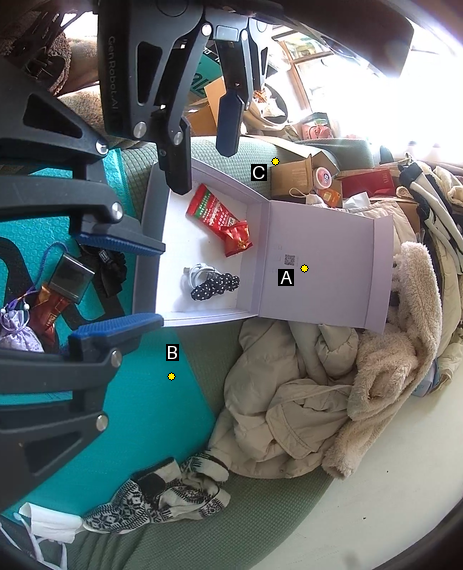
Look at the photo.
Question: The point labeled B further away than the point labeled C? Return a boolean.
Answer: false

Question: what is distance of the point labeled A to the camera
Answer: ~15.5 inches

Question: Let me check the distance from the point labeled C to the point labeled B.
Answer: ~21.9 inches

